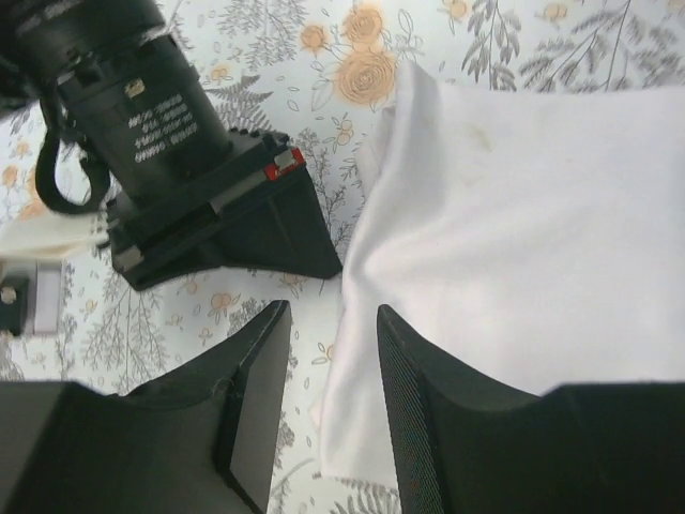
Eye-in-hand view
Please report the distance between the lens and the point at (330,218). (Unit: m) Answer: 0.295 m or so.
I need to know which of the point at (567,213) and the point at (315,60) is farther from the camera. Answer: The point at (315,60).
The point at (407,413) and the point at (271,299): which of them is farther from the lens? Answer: The point at (271,299) is deeper.
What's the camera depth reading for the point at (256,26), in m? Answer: The point at (256,26) sits about 0.333 m away.
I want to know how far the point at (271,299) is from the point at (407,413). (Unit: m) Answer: Close to 0.224 m.
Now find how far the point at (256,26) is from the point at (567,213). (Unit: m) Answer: Just about 0.271 m.
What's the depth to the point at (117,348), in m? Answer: Close to 0.327 m.
